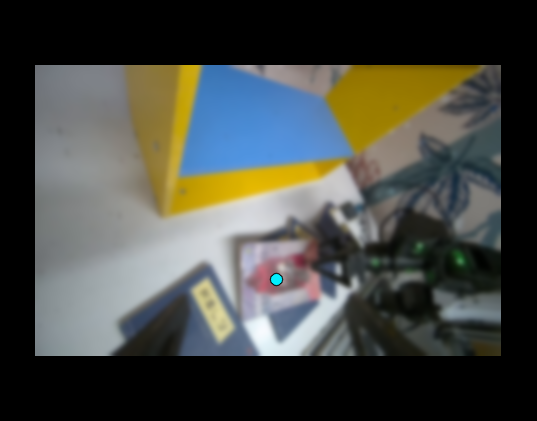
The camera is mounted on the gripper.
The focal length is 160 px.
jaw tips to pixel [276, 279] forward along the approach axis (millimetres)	176
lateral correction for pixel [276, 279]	right
